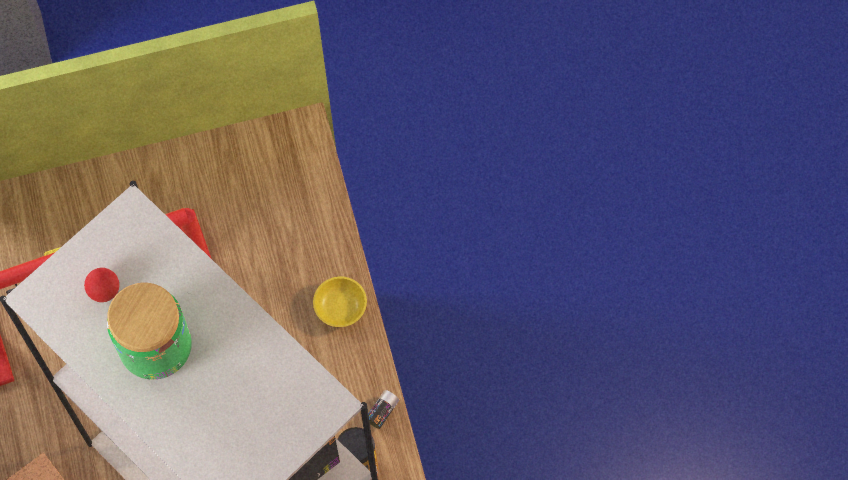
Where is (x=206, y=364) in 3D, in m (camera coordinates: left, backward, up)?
(0.247, -2.343, -0.141)

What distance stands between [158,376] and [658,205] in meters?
1.865

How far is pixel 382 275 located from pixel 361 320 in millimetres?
973

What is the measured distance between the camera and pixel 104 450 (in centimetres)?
292.3

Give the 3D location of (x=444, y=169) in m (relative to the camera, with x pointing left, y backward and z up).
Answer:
(-0.040, -4.050, 0.138)

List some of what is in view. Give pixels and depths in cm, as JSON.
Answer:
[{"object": "battery", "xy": [382, 408], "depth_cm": 292.1}, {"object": "ball", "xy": [101, 284], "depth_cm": 233.9}]

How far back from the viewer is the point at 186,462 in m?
2.300

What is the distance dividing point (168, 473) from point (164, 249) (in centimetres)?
35.2

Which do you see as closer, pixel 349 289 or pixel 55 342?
pixel 55 342

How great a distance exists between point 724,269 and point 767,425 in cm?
31.8

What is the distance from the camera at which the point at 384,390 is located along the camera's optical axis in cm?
293.8

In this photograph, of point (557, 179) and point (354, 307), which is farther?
point (557, 179)

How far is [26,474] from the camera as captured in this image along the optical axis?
2834mm

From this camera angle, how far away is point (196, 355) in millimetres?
2347

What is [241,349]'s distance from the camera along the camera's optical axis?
7.705ft

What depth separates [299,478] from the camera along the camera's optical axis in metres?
2.536

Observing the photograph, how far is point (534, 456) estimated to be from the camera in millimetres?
3832

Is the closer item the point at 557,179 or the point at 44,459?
the point at 44,459
